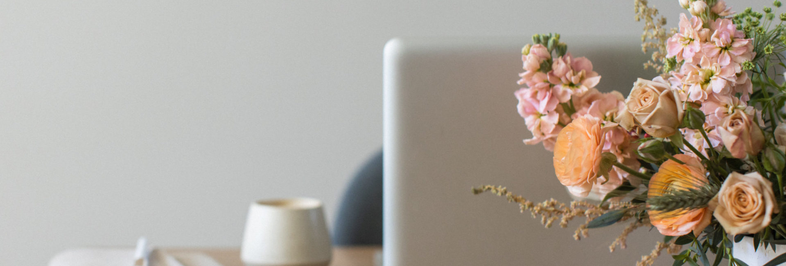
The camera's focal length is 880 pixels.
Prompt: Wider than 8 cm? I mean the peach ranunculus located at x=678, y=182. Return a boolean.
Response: False

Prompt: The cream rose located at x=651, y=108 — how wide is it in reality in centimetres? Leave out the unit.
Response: 4.1

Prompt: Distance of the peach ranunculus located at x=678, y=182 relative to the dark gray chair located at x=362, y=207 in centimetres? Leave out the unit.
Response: 104.8

